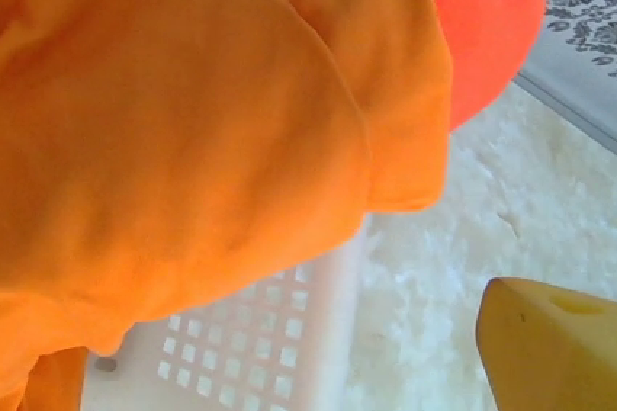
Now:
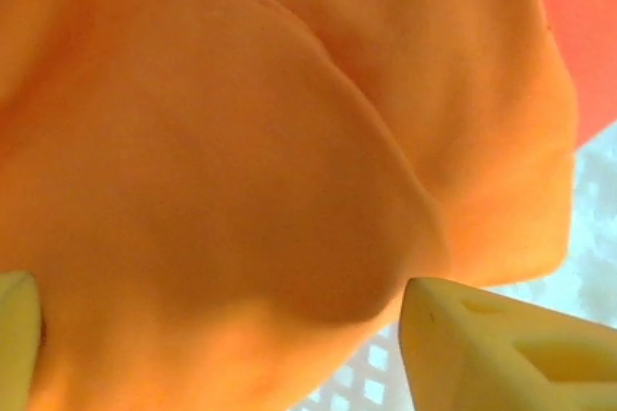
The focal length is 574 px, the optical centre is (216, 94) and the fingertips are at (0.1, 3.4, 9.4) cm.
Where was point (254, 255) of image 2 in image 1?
[238, 144]
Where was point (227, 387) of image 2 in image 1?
[211, 233]
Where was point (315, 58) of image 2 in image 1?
[291, 15]
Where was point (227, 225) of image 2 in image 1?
[220, 123]
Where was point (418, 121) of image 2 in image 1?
[356, 64]
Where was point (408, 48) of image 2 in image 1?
[352, 17]
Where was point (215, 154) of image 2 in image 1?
[213, 78]
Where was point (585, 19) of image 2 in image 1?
[457, 21]
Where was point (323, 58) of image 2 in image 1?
[296, 16]
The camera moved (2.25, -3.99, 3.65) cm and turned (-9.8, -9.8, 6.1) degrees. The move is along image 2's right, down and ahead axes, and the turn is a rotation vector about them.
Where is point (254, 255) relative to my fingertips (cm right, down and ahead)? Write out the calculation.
Same point in image 1: (238, 144)
Lens distortion: small
With the camera's turn undone = (238, 144) rotated by (9.8, 9.8, -6.1) degrees = (338, 38)
Disparity in y = 38 - 255 = -217 px
Pixels from centre = 38 - 94 = -56 px
Depth = (focal length · move down - pixels from centre · move ahead) / disparity = (574 · (-3.99) - (-56) · 3.65) / (-217) = (-2290.26 - (-204.4)) / (-217) = -2085.86 / (-217) = 9.6 cm
Right of the camera = (x - centre x) · depth / focal length = (254 - 216) · 9.6 / 574 = 0.6 cm
Down from the camera = (y - centre y) · depth / focal length = (255 - 94) · 9.6 / 574 = 2.7 cm
From the fingertips = (right, down, depth) - fingertips = (0.6, 2.7, 9.6) - (0.1, 3.4, 9.4) = (0.5, -0.7, 0.2) cm
Between the fingers? maybe
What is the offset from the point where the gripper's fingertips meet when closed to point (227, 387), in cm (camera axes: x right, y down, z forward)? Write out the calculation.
Same point in image 1: (211, 233)
Lens distortion: small
With the camera's turn undone = (211, 233) rotated by (9.8, 9.8, -6.1) degrees = (318, 128)
Disparity in y = 128 - 387 = -259 px
Pixels from centre = 128 - 94 = 34 px
Depth = (focal length · move down - pixels from centre · move ahead) / disparity = (574 · (-3.99) - 34 · 3.65) / (-259) = (-2290.26 - 124.1) / (-259) = -2414.36 / (-259) = 9.3 cm
Right of the camera = (x - centre x) · depth / focal length = (227 - 216) · 9.3 / 574 = 0.2 cm
Down from the camera = (y - centre y) · depth / focal length = (387 - 94) · 9.3 / 574 = 4.7 cm
From the fingertips = (right, down, depth) - fingertips = (0.2, 4.7, 9.3) - (0.1, 3.4, 9.4) = (0.1, 1.3, -0.1) cm
Between the fingers? maybe
